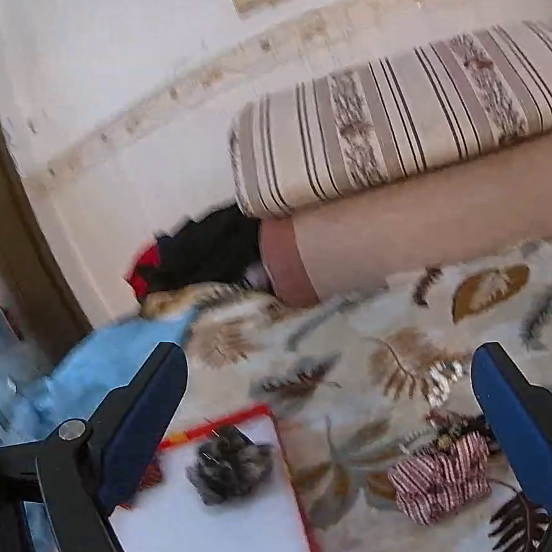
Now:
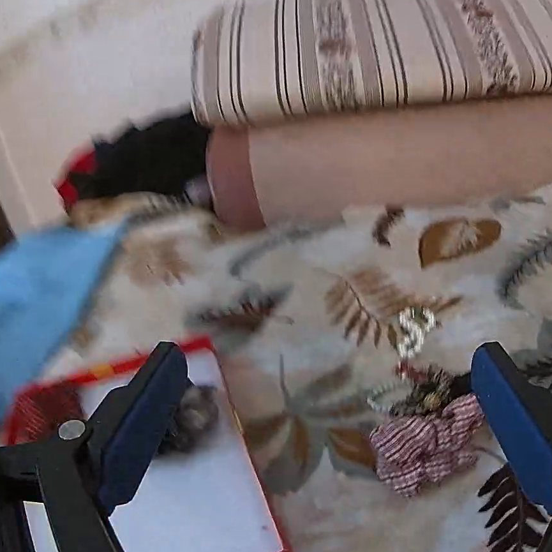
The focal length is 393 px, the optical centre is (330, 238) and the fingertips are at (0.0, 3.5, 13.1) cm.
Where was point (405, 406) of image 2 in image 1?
[427, 447]
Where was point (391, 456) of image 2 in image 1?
[404, 489]
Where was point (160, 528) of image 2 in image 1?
out of view
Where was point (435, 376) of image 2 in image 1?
[452, 420]
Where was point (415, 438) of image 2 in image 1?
[424, 472]
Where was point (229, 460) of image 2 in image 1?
[278, 502]
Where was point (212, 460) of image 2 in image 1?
[265, 503]
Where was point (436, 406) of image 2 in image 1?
[447, 444]
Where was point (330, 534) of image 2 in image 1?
out of view
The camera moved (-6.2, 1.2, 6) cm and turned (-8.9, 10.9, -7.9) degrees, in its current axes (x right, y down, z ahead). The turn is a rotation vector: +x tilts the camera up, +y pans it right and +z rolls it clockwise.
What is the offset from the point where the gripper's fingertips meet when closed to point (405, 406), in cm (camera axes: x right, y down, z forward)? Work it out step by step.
In image 1: (427, 447)
Lens distortion: noticeable, but triangulation still works here
Corrected for the turn = (427, 447) rotated by (8.9, -10.9, 7.9) degrees = (324, 376)
Shift in x = 324 - 405 = -81 px
Pixels from centre = 324 - 330 = -6 px
Depth = (focal length * move right - pixels from centre * move ahead) / shift = (393 * (-6.2) - (-6) * 6) / (-81) = (-2436.6 - (-36)) / (-81) = -2400.6 / (-81) = 29.6 cm
Right of the camera ≈ 6.1 cm
Down from the camera ≈ 13.7 cm
Offset = (right, down, depth) - fingertips = (6.1, 13.7, 29.6) - (0.0, 3.5, 13.1) = (6.1, 10.2, 16.5) cm
Between the fingers? no
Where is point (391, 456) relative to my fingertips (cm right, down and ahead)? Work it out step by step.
In image 1: (404, 489)
Lens distortion: noticeable, but triangulation still works here
Corrected for the turn = (404, 489) rotated by (8.9, -10.9, 7.9) degrees = (298, 411)
Shift in x = 298 - 391 = -93 px
Pixels from centre = 298 - 330 = -32 px
Depth = (focal length * move right - pixels from centre * move ahead) / shift = (393 * (-6.2) - (-32) * 6) / (-93) = (-2436.6 - (-192)) / (-93) = -2244.6 / (-93) = 24.1 cm
Right of the camera ≈ 4.2 cm
Down from the camera ≈ 15.1 cm
Offset = (right, down, depth) - fingertips = (4.2, 15.1, 24.1) - (0.0, 3.5, 13.1) = (4.2, 11.6, 11.0) cm
Between the fingers? no
